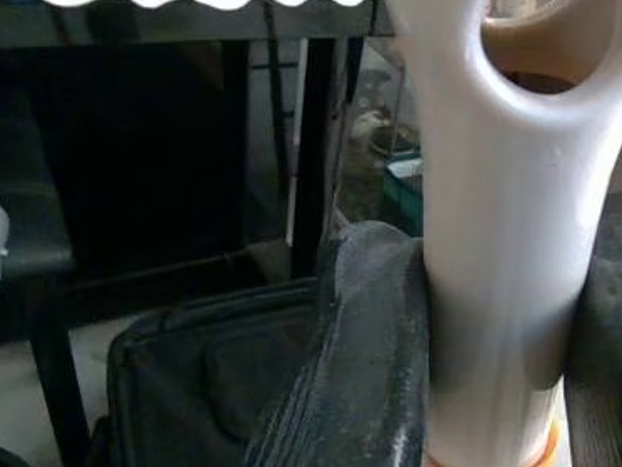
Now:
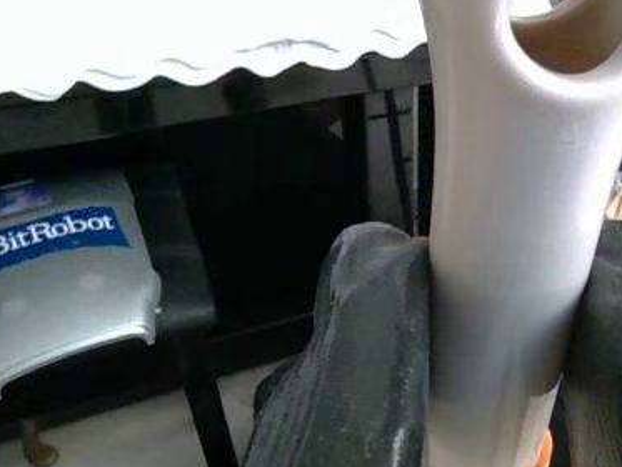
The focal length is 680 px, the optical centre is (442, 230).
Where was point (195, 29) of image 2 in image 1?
out of view
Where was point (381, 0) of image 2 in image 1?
out of view
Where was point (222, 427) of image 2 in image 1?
[72, 384]
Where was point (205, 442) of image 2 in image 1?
[49, 397]
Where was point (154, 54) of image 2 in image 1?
out of view
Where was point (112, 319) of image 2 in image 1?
out of view
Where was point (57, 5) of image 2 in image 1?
out of view
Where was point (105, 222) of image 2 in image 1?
out of view
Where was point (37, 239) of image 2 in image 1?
out of view
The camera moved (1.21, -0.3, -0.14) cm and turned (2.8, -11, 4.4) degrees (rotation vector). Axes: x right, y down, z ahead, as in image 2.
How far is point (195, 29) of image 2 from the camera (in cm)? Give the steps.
Same point in image 1: out of view, so can't triangulate
Depth by eye ~ 52.9 cm
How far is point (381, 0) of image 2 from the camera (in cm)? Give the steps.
Same point in image 1: out of view, so can't triangulate
Depth by eye ~ 58.6 cm
